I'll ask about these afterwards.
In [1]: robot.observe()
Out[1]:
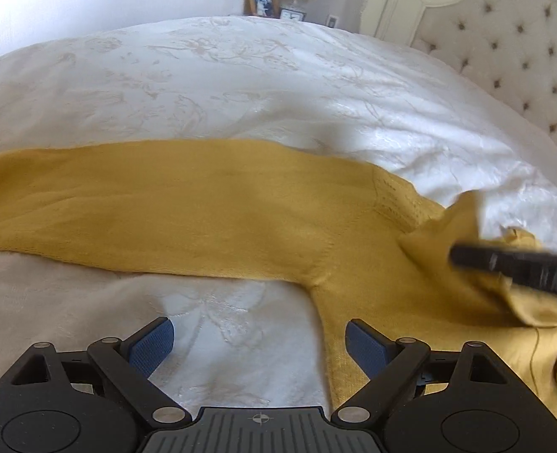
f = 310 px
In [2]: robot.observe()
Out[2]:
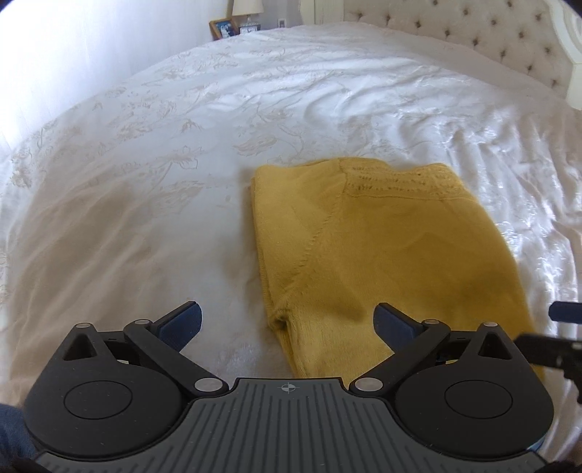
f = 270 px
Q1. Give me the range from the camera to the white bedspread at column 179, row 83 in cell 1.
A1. 32.4 cm

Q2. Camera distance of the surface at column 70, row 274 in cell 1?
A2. 14.2 cm

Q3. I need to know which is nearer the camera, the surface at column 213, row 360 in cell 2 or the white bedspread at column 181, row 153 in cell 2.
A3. The surface at column 213, row 360 in cell 2

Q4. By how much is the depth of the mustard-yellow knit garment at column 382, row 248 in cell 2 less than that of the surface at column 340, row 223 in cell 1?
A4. 4.1 cm

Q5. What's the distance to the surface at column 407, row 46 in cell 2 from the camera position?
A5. 72.7 cm

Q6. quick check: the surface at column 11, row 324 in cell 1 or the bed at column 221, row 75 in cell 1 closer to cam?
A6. The surface at column 11, row 324 in cell 1

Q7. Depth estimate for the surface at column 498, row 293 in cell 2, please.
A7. 15.7 cm

